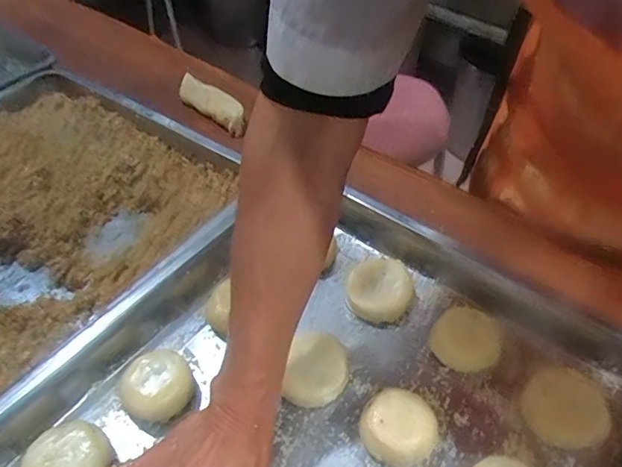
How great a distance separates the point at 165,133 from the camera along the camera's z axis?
0.662 m

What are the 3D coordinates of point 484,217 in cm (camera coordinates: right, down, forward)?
(20.3, -1.9, 59.9)

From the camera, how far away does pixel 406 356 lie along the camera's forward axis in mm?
445

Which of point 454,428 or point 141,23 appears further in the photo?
point 141,23

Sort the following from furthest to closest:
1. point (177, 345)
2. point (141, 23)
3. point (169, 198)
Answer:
1. point (141, 23)
2. point (169, 198)
3. point (177, 345)

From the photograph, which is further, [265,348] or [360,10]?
[265,348]

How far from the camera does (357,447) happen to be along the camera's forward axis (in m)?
0.391

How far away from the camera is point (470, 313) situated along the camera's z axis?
44.1cm

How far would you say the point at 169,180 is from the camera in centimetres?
61.6

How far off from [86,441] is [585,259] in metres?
0.522

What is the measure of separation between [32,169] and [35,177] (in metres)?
0.012

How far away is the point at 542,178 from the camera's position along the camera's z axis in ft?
1.734

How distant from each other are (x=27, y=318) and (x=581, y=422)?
1.612 ft

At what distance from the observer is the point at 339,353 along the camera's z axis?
0.419 metres

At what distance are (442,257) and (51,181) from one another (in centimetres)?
44.2

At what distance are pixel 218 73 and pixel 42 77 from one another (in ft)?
0.900

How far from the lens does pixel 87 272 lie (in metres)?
0.532

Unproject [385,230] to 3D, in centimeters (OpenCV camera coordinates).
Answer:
(7.7, -0.3, 53.2)

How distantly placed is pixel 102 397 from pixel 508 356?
0.342m

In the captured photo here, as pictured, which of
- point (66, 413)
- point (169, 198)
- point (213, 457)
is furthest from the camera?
point (169, 198)

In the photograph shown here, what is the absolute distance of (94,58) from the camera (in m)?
0.819

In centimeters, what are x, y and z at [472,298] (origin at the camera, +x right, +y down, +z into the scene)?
(15.4, 6.2, 48.8)
